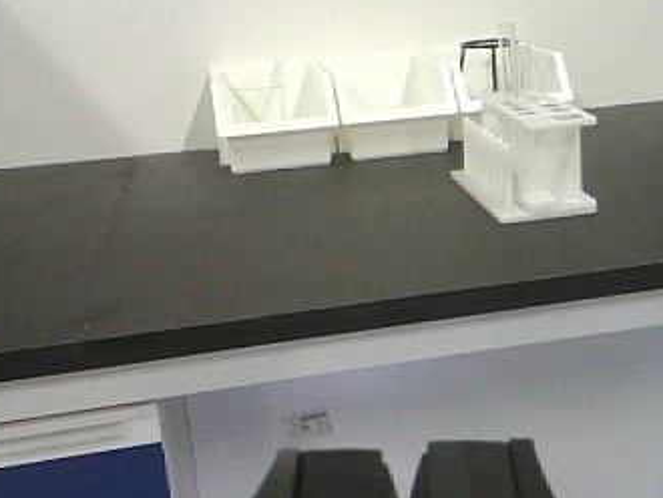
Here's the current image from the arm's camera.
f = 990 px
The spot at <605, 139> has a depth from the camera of 129.0 cm.
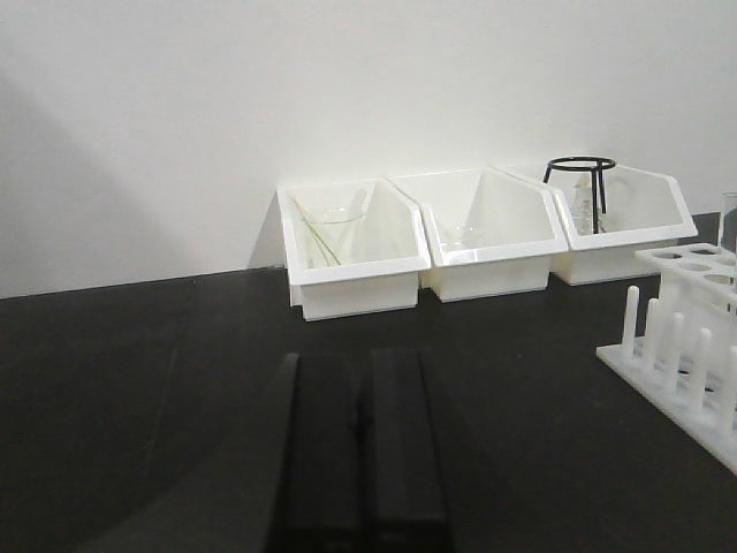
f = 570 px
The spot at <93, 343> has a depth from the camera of 61.9 cm.
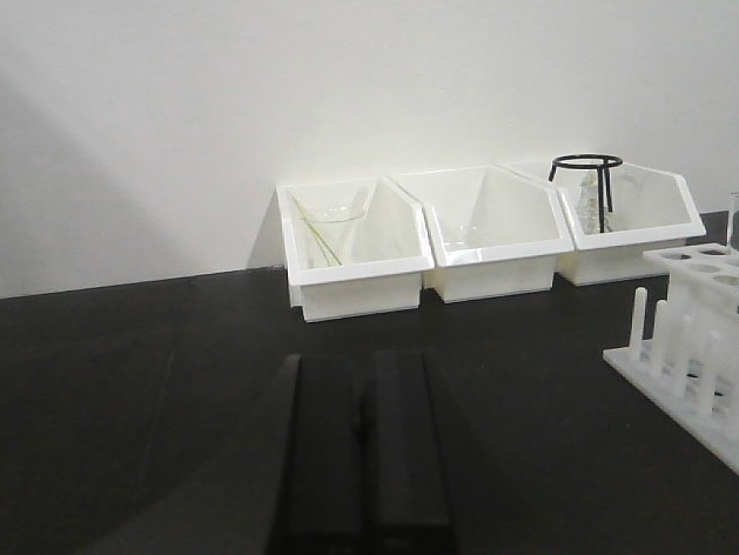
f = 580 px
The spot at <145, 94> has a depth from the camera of 71.1 cm.
